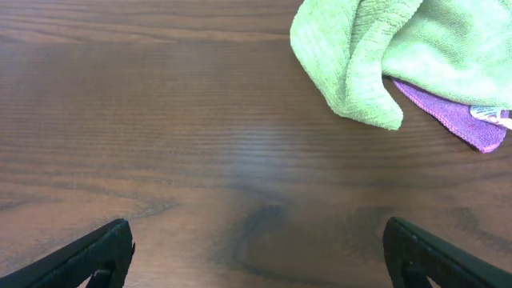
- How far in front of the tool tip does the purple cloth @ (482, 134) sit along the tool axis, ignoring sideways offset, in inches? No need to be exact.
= 5
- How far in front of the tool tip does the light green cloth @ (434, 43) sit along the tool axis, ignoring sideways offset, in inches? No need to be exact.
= 7
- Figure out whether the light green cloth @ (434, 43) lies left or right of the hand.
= right
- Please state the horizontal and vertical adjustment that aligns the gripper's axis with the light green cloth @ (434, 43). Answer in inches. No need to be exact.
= 6 right, 2 up
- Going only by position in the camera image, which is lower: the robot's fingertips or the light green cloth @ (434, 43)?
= The robot's fingertips.
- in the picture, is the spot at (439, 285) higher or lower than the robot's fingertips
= Lower.
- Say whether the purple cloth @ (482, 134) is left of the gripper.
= Nope.
